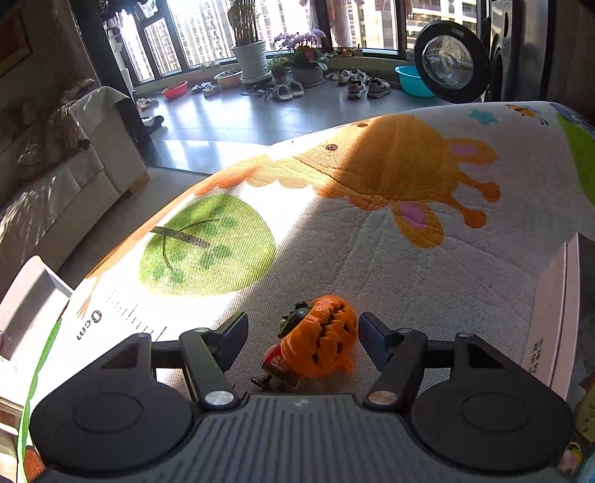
[INFO] depth at the spot at pixel [402, 421]: 4.6cm
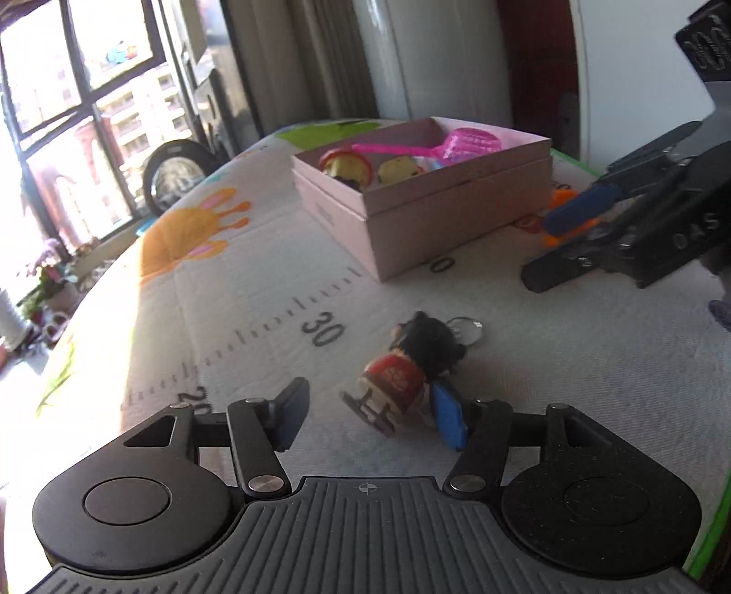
[INFO] depth at the spot at pixel [180, 534]: 4.2cm
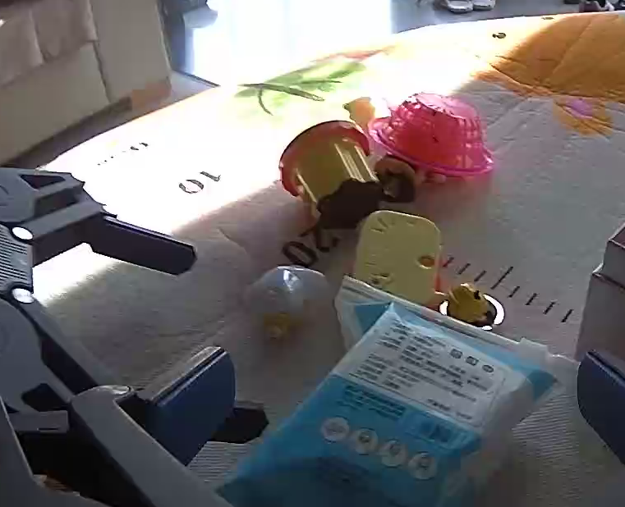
[INFO] depth at the spot at pixel [54, 473]: 8.0cm
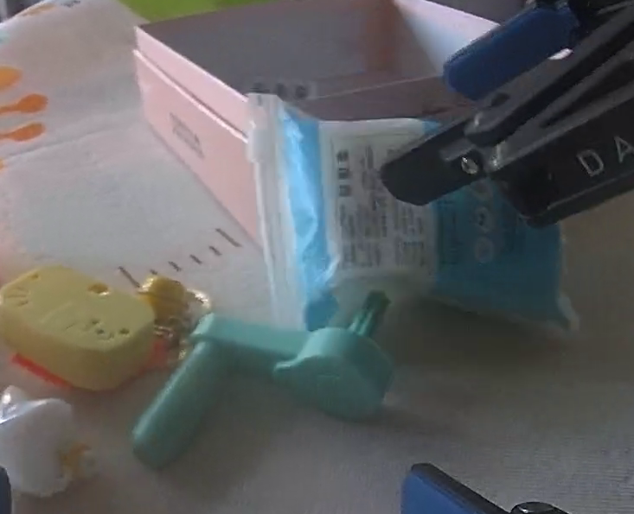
[INFO] depth at the spot at pixel [228, 217]: 31.2cm
